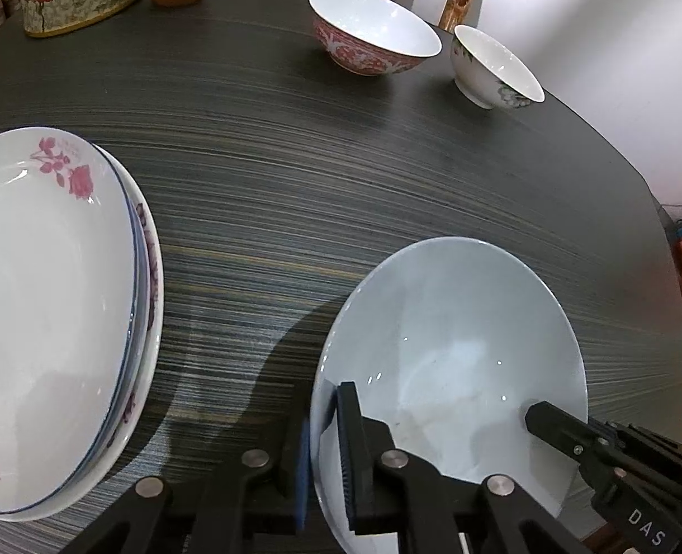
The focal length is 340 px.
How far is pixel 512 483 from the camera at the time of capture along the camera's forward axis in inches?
2.44

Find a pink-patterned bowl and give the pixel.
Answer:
(374,39)

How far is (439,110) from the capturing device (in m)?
0.27

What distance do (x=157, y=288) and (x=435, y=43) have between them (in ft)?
0.90

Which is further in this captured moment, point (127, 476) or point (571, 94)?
point (571, 94)

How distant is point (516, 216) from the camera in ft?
0.85

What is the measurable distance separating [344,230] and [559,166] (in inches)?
12.29

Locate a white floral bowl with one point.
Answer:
(493,66)

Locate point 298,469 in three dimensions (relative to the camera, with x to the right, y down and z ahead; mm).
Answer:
(-10, 45, 72)

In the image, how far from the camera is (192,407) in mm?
135

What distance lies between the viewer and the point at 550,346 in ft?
0.51

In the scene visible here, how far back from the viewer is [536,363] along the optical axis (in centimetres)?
16.1

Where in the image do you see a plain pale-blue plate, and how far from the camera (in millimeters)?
[451, 360], 170 millimeters

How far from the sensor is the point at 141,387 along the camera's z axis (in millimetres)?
101

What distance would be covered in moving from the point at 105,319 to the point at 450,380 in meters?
0.17

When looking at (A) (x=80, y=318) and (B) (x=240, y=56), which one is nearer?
(A) (x=80, y=318)

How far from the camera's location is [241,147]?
0.620 feet

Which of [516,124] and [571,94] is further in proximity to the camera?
[571,94]

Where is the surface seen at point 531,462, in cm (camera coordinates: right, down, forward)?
(10.6, 9.8, 14.6)

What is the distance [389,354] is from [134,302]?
110 mm
